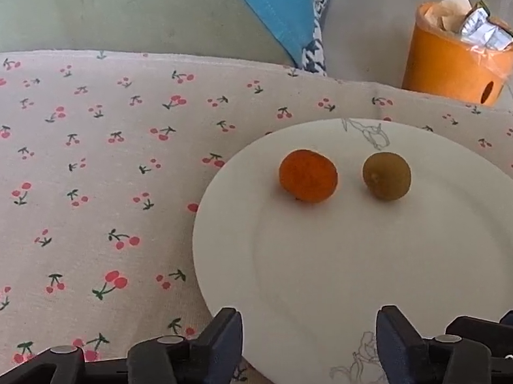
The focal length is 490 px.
<question>Measure the width of the brown fruit at <385, 172> from the image.</question>
<answer>2.8cm.</answer>
<question>how far away is the plate at <309, 275> from the camera in this shot</question>
<answer>24.0cm.</answer>
<question>How far apart, point to point, are the cherry-print cloth at <23, 213> and the orange bin at <443, 66>?</question>
<answer>66.6cm.</answer>
<question>Which is nearer to us in this shot, the orange bin or the brown fruit at <385, 172>?</question>
<answer>The brown fruit.</answer>
